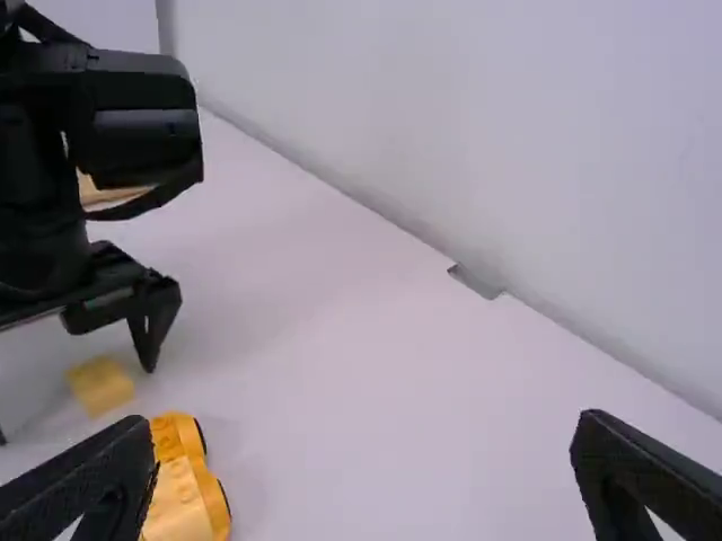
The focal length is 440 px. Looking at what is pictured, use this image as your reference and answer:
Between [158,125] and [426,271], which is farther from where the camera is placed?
[426,271]

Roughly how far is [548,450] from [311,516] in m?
0.195

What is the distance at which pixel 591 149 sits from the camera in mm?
422

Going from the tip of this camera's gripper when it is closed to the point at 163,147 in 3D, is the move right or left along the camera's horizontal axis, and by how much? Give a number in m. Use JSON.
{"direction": "left", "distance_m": 0.106}

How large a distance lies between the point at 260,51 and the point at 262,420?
23.09 inches

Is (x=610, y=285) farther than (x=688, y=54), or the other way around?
(x=610, y=285)

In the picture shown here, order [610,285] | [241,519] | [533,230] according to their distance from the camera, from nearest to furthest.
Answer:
[241,519] < [610,285] < [533,230]

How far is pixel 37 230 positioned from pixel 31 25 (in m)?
0.098

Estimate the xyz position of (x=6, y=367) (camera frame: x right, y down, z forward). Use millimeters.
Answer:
(-267, 69, 329)

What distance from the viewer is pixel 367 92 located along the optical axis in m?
0.577

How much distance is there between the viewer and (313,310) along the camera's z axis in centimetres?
43.5

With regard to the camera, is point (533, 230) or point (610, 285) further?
point (533, 230)

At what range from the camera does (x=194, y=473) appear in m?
0.254

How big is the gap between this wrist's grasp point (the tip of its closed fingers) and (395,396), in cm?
28.3

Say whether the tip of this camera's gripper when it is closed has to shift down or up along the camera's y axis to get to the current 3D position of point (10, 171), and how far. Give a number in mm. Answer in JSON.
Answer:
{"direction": "up", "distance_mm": 85}

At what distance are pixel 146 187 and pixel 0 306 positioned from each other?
0.328ft

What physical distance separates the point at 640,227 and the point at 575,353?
13.8cm

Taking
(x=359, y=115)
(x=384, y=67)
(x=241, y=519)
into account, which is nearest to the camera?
(x=241, y=519)

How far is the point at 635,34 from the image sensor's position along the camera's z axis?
0.367m

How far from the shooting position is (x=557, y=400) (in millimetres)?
395

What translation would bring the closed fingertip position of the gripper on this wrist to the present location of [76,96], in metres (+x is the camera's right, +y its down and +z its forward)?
(-0.137, -0.120, 0.114)

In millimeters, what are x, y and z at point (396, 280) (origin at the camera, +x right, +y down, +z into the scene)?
(38, 5, 497)

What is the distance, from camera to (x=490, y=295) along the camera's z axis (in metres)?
0.504

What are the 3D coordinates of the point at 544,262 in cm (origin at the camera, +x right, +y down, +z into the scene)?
(20.4, -1.5, 49.4)

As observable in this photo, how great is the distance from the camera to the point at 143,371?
0.347 metres

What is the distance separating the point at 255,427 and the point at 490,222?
1.150ft

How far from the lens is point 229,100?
0.785 meters
